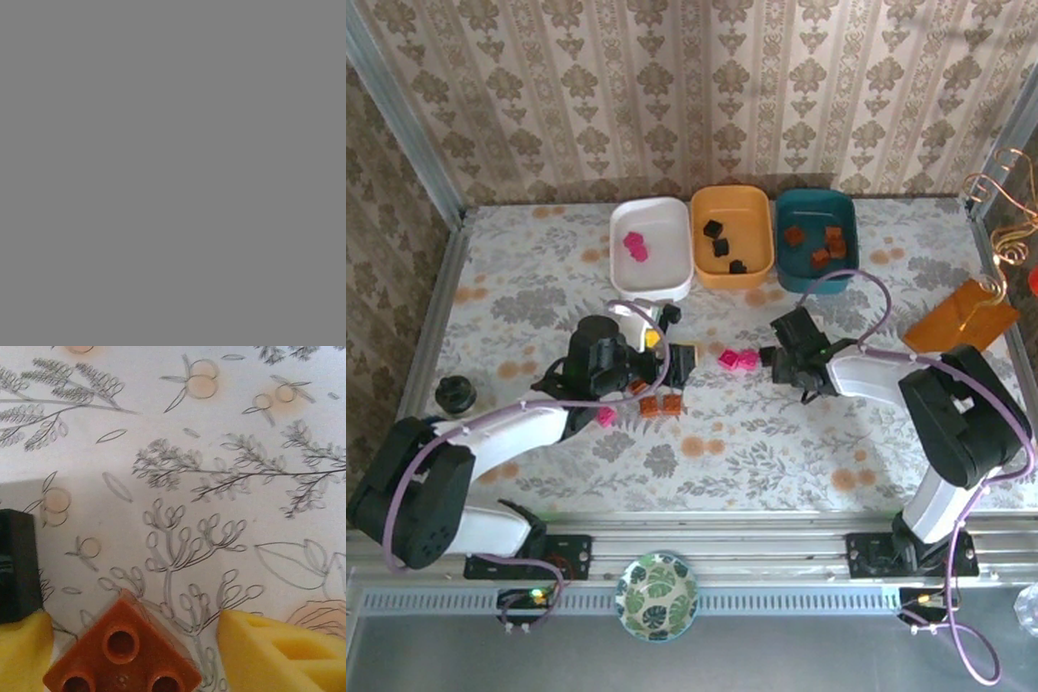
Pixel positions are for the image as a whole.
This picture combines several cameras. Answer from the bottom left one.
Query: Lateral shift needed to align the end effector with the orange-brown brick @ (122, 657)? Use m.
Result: left by 0.004
